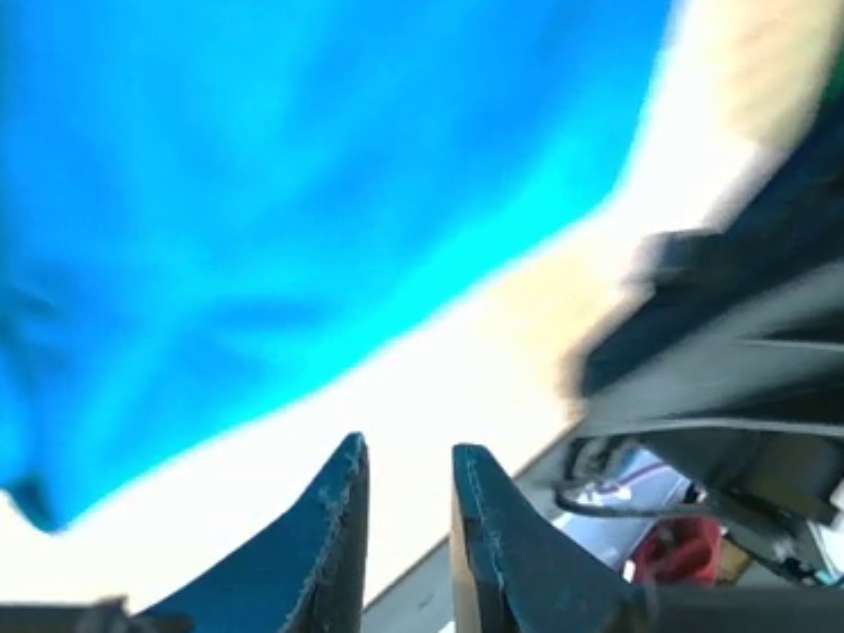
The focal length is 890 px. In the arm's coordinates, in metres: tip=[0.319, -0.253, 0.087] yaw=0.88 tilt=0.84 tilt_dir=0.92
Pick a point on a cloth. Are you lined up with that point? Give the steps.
Cloth: pixel (232, 71)
Going straight down, the gripper lands at: (183, 271)
Gap right in the image: about 0.023 m
Gap up in the image: about 0.032 m
Image right, in the arm's axes = (cos(yaw), sin(yaw)) = (cos(0.88), sin(0.88)) = (0.637, 0.771)
Image up, in the arm's axes = (-sin(yaw), cos(yaw)) = (-0.771, 0.637)
Move = gap right * image right + gap up * image up = 0.023 * (0.637, 0.771) + 0.032 * (-0.771, 0.637) = (-0.010, 0.038) m
Goal = tip + move = (0.319, -0.253) + (-0.010, 0.038) = (0.309, -0.215) m
Length of the move = sqrt((-0.010)^2 + 0.038^2) = 0.039 m
Lined up (within 0.02 m)? 0.039 >= 0.02, so no
